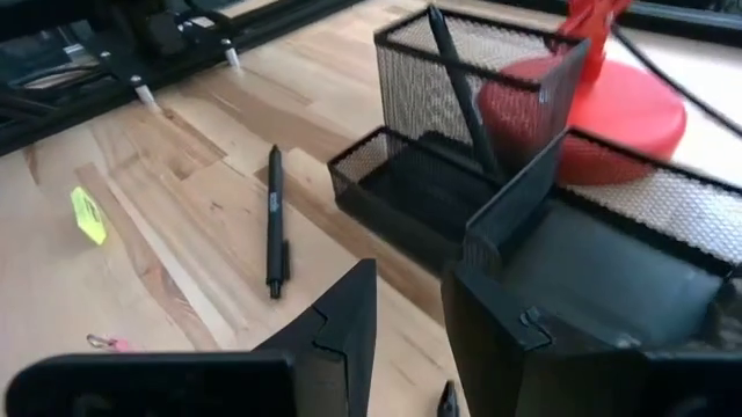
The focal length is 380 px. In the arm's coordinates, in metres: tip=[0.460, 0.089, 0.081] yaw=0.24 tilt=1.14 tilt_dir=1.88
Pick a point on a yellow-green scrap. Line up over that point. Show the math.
Yellow-green scrap: at (87, 214)
Spot straight below the gripper: (431, 388)
Offset right in the image ≈ -0.223 m
Offset up in the image ≈ 0.113 m
Image right, in the arm's axes = (cos(yaw), sin(yaw)) = (cos(0.24), sin(0.24)) = (0.971, 0.238)
Image up, in the arm's axes = (-sin(yaw), cos(yaw)) = (-0.238, 0.971)
Move = offset right × image right + offset up × image up = -0.223 × (0.971, 0.238) + 0.113 × (-0.238, 0.971) = (-0.243, 0.057) m
Goal = tip + move = (0.460, 0.089) + (-0.243, 0.057) = (0.217, 0.146) m
Distance to move = √((-0.243)² + 0.057²) = 0.250 m
Lined up to begin with (within 0.02 m)? 0.250 ≥ 0.02, so no
